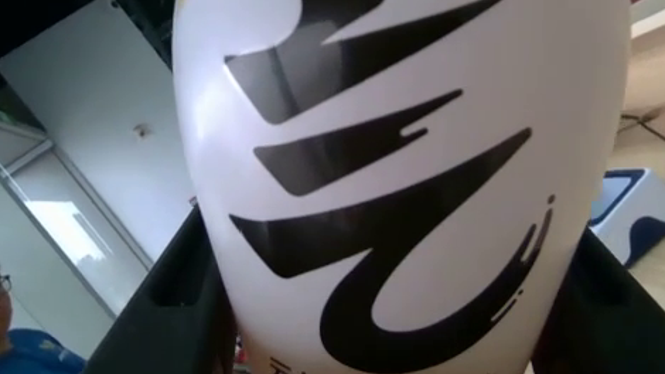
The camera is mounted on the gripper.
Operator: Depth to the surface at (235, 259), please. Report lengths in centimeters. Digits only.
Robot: 7.4
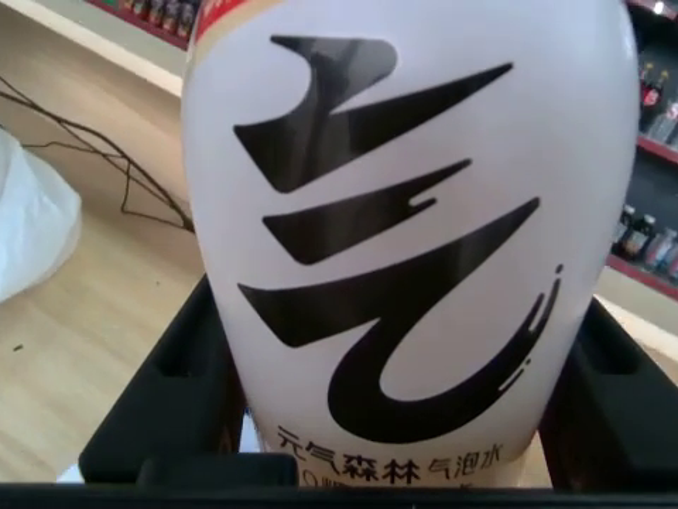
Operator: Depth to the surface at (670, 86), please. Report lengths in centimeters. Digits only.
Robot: 135.1
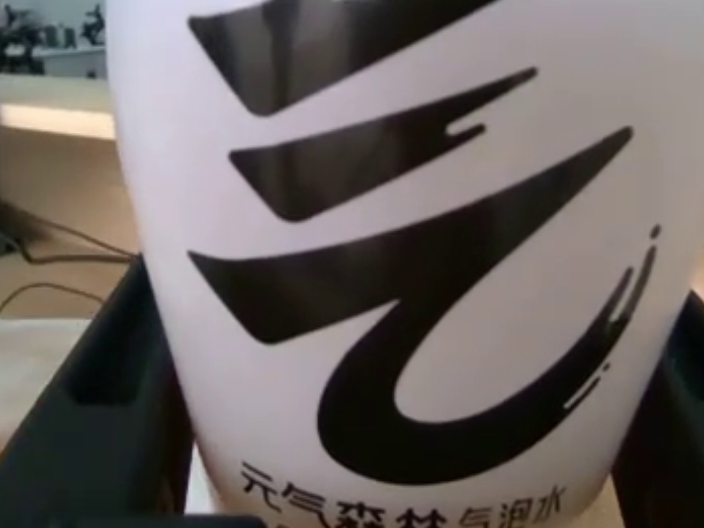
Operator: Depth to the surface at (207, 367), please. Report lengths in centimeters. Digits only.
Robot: 7.5
